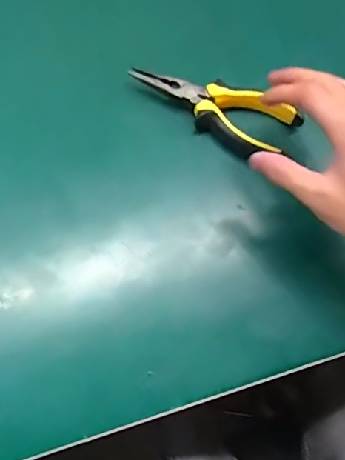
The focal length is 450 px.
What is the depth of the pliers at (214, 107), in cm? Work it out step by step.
Opposite edges: (139, 81), (284, 151)
Real span parallel to the image plane ≈ 14.5 cm
Span in the image = √((284 − 139)² + (151 − 81)²) = 161 px
Depth = focal length × real span / span in the image = 450 × 14.5 / 161 = 40.5 cm
